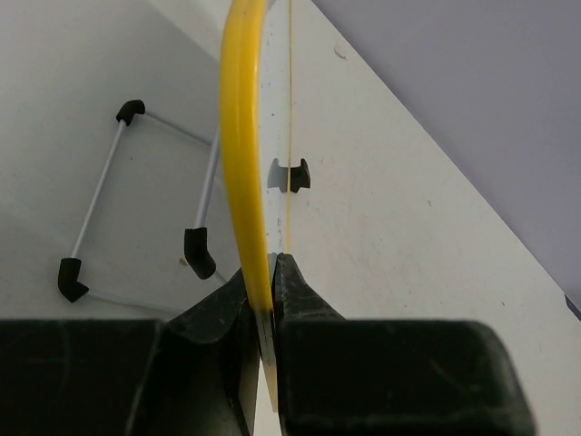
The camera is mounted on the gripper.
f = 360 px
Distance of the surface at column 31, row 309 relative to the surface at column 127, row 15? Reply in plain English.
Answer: The vector from the surface at column 127, row 15 to the surface at column 31, row 309 has a length of 26.3 cm.
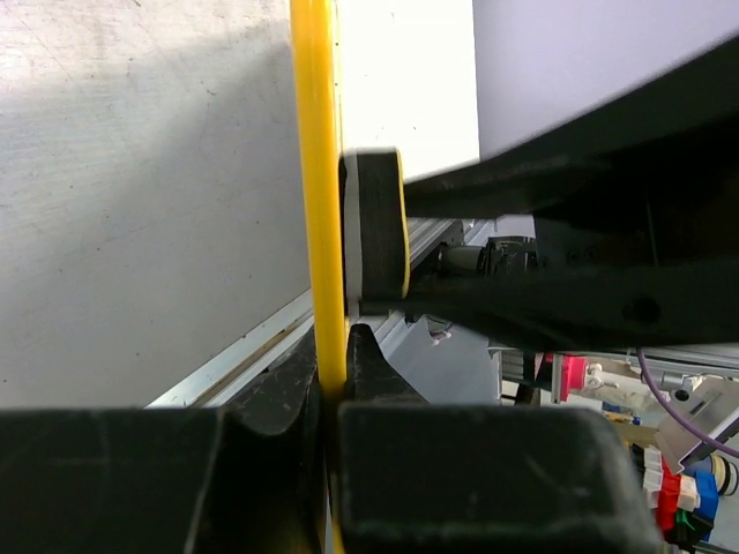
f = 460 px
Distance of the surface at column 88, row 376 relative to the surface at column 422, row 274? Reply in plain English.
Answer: The vector from the surface at column 422, row 274 to the surface at column 88, row 376 has a length of 41.2 cm.
